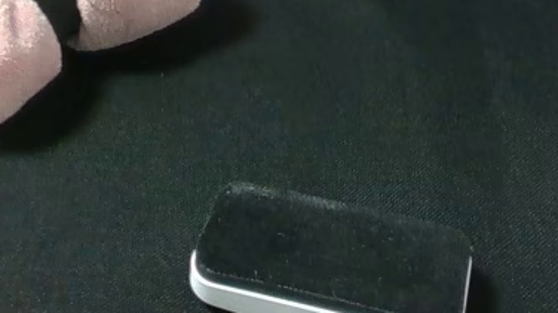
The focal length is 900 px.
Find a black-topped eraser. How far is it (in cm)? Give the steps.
Position in the image: (331, 270)
Opposite edges: (200, 241), (466, 300)
Size in pixels = sqrt((466 - 200)^2 + (300 - 241)^2) = 272 px
Real size: about 12.4 cm
Depth = focal length * real size / size in pixels = 900 * 12.4 / 272 = 41.0 cm
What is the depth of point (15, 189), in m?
0.467
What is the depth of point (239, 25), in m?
0.564
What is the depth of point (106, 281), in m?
0.434
